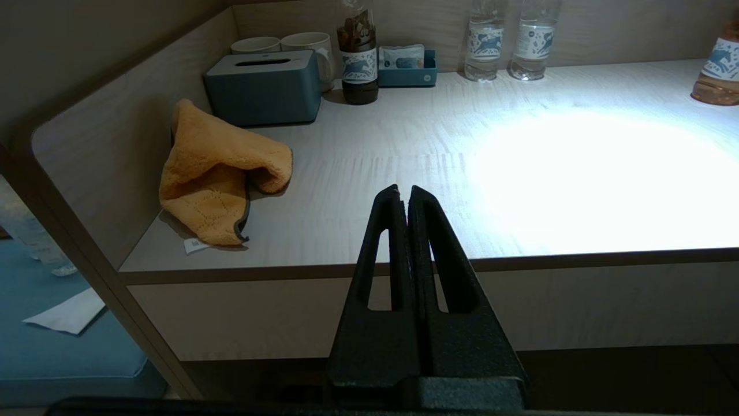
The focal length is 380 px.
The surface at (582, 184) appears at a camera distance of 44.7 cm.
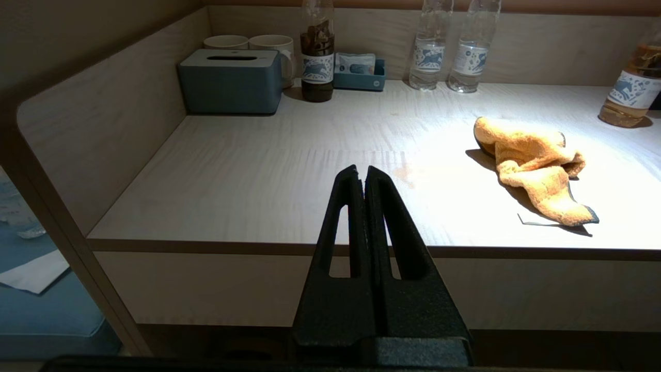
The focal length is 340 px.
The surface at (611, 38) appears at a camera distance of 72.8 cm.
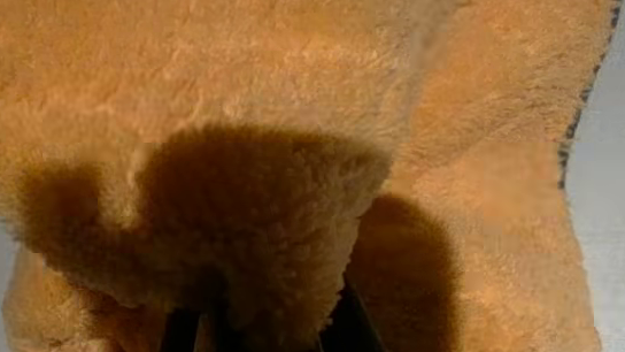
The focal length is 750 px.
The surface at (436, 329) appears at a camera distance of 14.3 cm.
